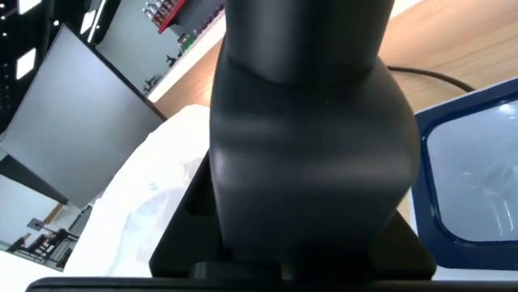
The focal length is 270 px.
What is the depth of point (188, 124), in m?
0.316
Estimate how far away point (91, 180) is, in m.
0.703
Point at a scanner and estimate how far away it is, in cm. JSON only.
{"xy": [477, 178], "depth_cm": 14.0}
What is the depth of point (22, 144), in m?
0.677
